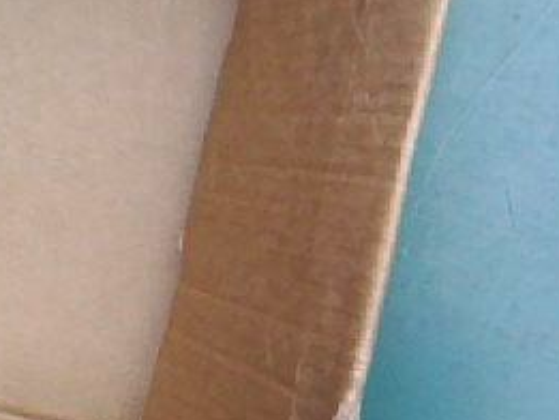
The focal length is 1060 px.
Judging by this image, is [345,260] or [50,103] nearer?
[345,260]

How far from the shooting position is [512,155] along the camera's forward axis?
12.30 inches

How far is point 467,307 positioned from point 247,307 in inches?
3.44

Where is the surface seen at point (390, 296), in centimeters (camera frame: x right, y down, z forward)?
(3.3, 2.6, 31.2)

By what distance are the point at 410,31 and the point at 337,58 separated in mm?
27

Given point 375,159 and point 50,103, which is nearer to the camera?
point 375,159

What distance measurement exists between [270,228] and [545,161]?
4.07 inches

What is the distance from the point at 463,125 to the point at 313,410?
0.425 feet

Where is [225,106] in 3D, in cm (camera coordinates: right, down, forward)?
(-1.5, -2.9, 30.1)

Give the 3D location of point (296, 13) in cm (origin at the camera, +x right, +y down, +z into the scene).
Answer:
(0.4, -4.8, 26.2)

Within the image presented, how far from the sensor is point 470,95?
0.31 metres

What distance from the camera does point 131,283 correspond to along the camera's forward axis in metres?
0.32

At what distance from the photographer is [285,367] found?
0.23 meters

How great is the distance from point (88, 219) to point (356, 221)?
12.7cm

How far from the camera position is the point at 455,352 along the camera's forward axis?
0.31 m

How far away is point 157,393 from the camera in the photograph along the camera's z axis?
29.7 centimetres

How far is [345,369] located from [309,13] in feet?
0.30

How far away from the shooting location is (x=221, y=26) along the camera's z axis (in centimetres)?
31.9

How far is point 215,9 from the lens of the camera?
0.32m

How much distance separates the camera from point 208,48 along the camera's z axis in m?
0.32

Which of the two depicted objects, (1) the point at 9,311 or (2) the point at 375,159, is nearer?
(2) the point at 375,159
